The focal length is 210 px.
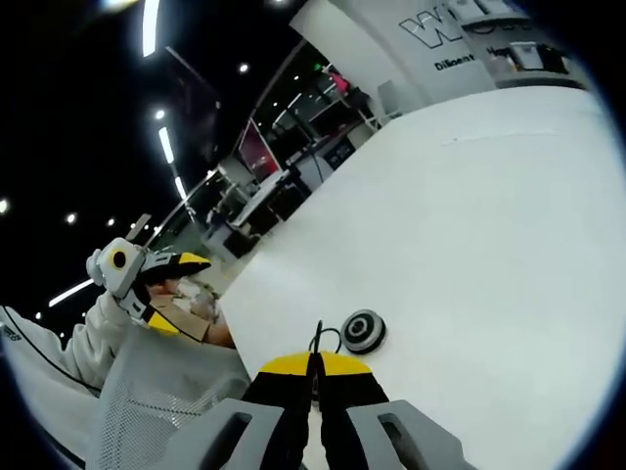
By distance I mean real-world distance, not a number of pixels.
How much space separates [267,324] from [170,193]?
4.748m

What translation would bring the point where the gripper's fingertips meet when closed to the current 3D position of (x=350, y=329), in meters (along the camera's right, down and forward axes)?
(0.028, 0.014, 0.056)

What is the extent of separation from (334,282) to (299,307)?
0.062 meters

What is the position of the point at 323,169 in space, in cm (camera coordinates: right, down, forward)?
(7.8, -82.8, 206.6)

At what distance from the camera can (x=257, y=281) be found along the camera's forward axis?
459 mm

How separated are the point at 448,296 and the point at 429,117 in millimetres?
787

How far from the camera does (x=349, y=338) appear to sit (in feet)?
0.584

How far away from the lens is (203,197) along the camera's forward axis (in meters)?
3.913

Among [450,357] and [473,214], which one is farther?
[473,214]

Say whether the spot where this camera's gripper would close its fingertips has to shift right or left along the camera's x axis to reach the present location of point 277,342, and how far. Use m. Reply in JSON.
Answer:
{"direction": "left", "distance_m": 0.057}

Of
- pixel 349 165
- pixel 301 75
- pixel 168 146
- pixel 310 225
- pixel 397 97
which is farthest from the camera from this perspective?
pixel 301 75

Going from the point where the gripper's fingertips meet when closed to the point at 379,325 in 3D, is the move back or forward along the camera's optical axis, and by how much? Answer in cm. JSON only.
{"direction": "forward", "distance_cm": 4.4}

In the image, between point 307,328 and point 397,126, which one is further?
point 397,126

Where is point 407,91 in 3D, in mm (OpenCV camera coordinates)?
(911, -1564, 1470)

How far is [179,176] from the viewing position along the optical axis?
3463mm

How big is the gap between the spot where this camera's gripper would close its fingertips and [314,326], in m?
0.125

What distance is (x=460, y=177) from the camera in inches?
10.21

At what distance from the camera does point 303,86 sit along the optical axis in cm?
266.6

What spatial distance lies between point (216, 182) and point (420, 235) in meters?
4.596

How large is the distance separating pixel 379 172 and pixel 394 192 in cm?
14.6

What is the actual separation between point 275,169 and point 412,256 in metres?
0.622

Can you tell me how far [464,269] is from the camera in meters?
0.165

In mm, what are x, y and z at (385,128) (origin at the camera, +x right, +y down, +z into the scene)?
(347, -595, 862)

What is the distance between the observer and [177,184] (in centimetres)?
356.6

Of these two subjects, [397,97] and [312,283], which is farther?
[397,97]

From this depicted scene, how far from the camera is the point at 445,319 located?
5.75 inches

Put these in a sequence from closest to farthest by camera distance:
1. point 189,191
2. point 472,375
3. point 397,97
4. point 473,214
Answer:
point 472,375
point 473,214
point 397,97
point 189,191
